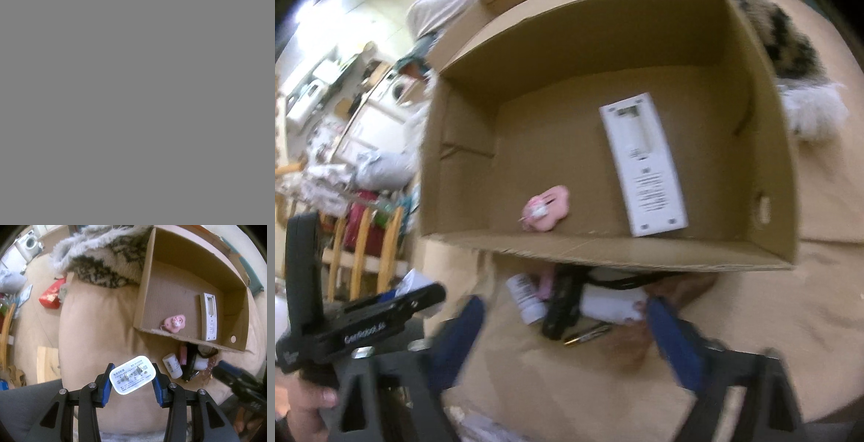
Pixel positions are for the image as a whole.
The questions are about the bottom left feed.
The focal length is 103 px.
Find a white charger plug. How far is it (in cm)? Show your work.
Location: (133, 377)
Edge pixels: (125, 362), (139, 388)
Size in the image = √((139 − 125)² + (388 − 362)²) = 30 px
Physical size ≈ 2.7 cm
Depth = focal length × physical size ÷ size in the image = 103 × 2.7 ÷ 30 = 9.3 cm
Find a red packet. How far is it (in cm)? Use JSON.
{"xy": [50, 297], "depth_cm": 57.3}
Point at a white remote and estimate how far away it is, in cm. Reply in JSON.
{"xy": [209, 317], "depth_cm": 19.8}
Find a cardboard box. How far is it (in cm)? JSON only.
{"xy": [183, 338], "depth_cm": 12.0}
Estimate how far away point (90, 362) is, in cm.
18.3
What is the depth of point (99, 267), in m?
0.180
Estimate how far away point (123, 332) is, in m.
0.200
